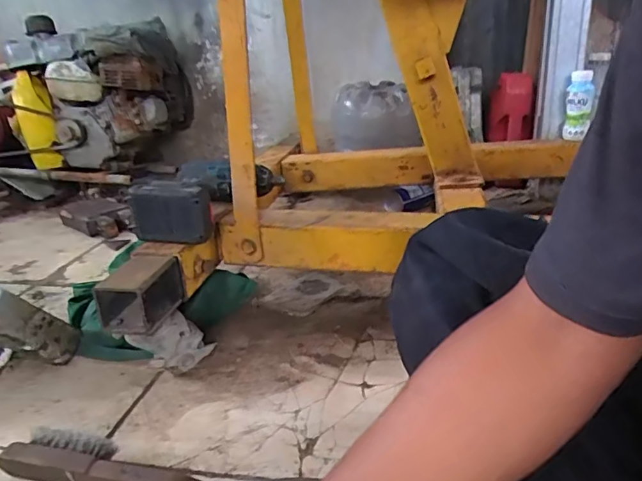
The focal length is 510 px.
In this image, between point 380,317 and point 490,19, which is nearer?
point 380,317

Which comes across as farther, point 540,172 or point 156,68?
point 156,68

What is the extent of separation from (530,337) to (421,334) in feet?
0.430

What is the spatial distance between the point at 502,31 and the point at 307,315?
45.63 inches

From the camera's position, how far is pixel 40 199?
1522 millimetres

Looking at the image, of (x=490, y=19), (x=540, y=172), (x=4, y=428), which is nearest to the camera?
(x=4, y=428)

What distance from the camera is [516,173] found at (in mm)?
1105

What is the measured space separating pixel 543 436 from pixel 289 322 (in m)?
0.549

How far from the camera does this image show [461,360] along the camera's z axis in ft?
1.083

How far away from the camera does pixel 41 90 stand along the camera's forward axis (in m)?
1.400

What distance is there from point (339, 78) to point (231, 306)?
920 millimetres

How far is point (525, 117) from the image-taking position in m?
1.292

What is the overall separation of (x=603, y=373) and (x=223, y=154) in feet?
4.977

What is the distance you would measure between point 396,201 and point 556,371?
93.4 cm

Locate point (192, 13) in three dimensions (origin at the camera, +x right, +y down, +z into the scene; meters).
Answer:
(-0.344, -0.607, 1.372)

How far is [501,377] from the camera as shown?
31.5 cm

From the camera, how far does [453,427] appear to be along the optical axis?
314mm

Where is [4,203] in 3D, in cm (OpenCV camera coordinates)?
(-89.4, -10.4, 144.8)

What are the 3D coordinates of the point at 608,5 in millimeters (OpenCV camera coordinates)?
(771, -630, 1377)

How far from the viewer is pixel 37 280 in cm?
102.5

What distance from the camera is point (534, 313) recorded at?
319 millimetres

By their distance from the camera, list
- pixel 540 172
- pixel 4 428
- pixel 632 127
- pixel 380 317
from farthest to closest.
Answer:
pixel 540 172, pixel 380 317, pixel 4 428, pixel 632 127

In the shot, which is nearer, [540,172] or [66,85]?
[540,172]
